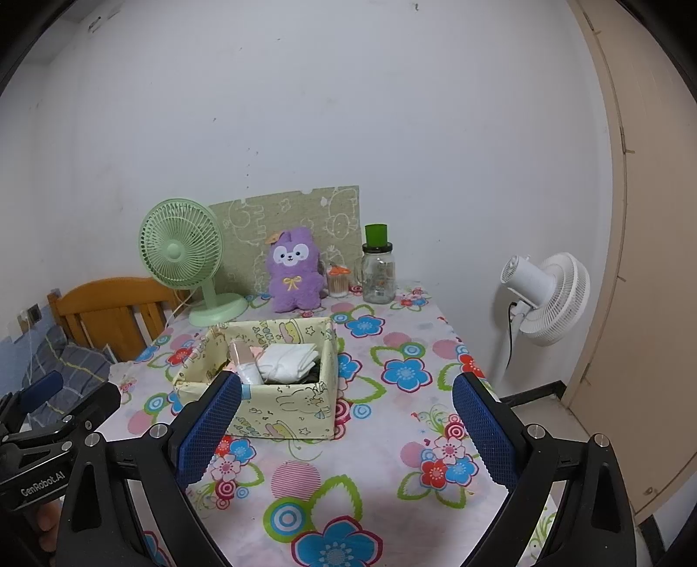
Input: Can you tell how far the surface at (434, 107) is from the camera (cm)? Roughly is fine.
Output: 57 centimetres
Input: How far away from the viewer does the surface at (244, 213) sit (cm)? Roughly is fine.
Output: 69 centimetres
Input: Compare the depth of the surface at (265, 293) and the surface at (390, 107); which is closer to the camera?
Output: the surface at (390, 107)
Input: Please report the distance between the lens and the surface at (368, 266). Answer in cm. Roughly is fine.
Output: 63 centimetres
Input: The surface at (190, 346) closer than 38 centimetres to the lens? Yes or no?
Output: no
